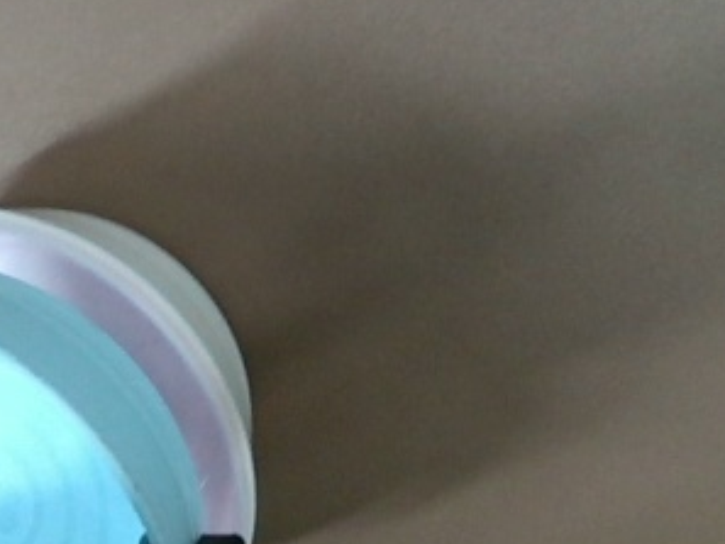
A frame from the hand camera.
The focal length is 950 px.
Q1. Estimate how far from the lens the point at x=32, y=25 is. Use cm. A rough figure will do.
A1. 22 centimetres from the camera.

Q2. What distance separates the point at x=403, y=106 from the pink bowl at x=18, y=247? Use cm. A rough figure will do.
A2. They're about 9 centimetres apart.

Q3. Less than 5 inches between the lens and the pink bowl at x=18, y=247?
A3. no

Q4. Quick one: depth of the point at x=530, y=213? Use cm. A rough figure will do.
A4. Depth: 22 centimetres.

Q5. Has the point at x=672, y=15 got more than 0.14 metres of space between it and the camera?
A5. yes

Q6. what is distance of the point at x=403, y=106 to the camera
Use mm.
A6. Maybe 213 millimetres.

